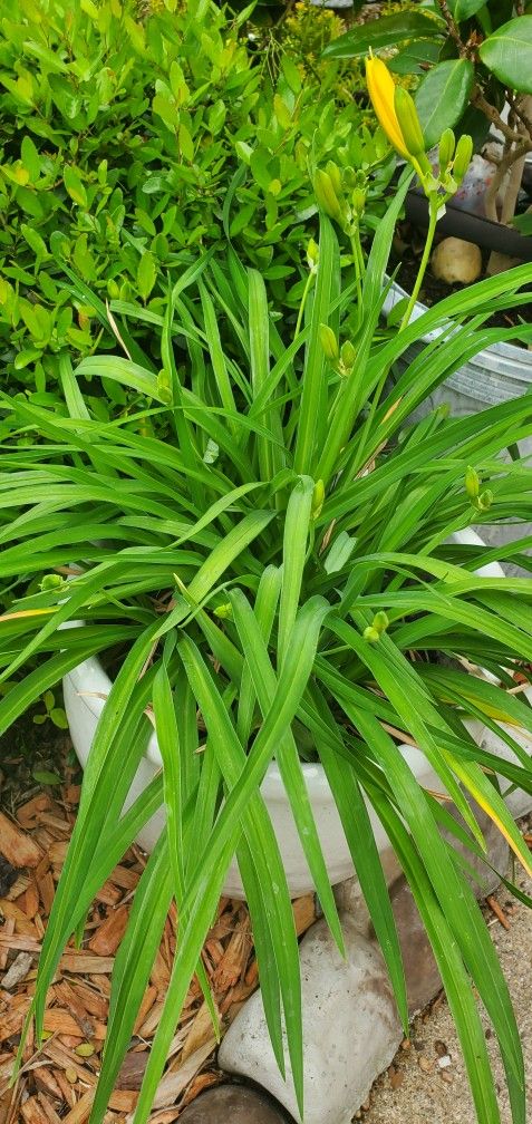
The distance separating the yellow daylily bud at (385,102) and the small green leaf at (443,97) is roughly 1 foot.
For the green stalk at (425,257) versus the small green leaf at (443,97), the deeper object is the small green leaf.
